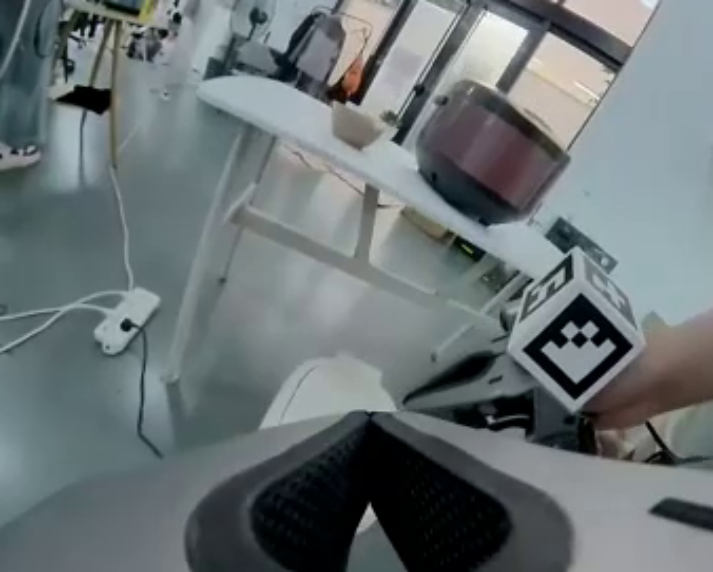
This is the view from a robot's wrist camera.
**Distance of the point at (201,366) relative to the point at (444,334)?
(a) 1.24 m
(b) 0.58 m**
a

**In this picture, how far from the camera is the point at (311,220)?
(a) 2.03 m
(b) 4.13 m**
a

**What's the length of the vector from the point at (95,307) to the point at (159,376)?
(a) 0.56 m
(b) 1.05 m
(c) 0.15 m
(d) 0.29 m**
d

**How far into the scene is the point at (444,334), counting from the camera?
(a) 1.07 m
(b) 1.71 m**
b

